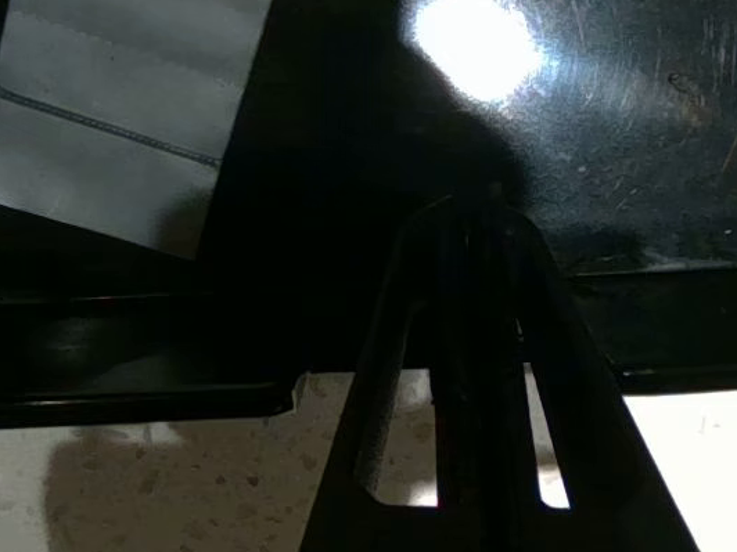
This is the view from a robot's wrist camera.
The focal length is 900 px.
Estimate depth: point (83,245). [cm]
16.8

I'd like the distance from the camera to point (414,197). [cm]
16.9

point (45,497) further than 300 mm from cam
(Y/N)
N

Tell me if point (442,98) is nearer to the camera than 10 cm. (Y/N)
N

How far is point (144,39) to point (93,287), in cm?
4.7

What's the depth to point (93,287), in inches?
6.7

